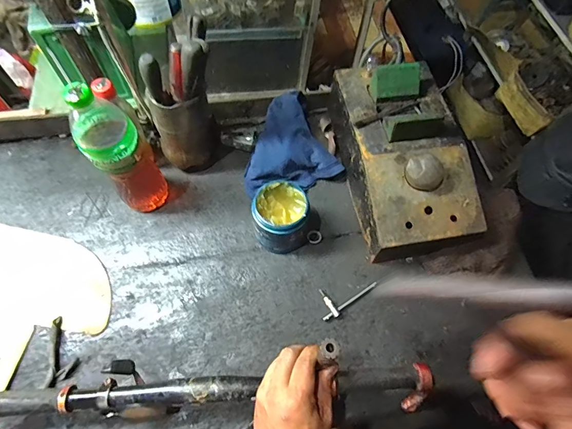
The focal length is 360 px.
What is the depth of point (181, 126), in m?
0.59
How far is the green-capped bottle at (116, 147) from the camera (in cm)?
55.5
